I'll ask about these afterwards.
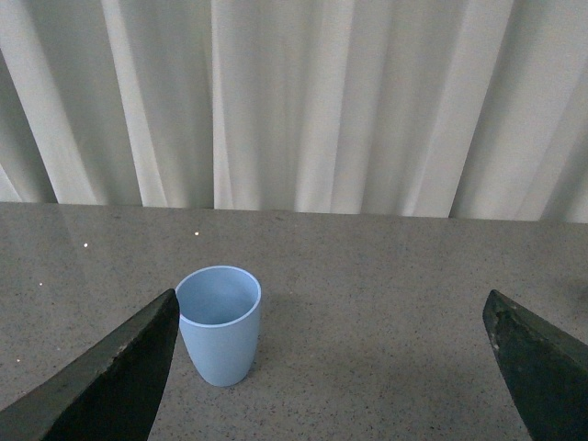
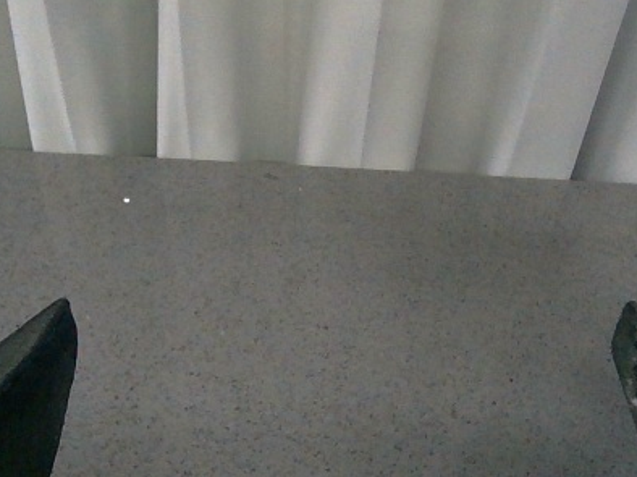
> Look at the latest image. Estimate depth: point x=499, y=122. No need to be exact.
669mm
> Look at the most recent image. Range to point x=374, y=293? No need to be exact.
528mm
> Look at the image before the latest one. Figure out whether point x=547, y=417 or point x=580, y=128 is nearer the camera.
point x=547, y=417
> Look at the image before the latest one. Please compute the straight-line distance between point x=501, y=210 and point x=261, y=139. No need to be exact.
458mm
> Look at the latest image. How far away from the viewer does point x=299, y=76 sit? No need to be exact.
648mm
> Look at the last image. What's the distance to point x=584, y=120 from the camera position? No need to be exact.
653mm
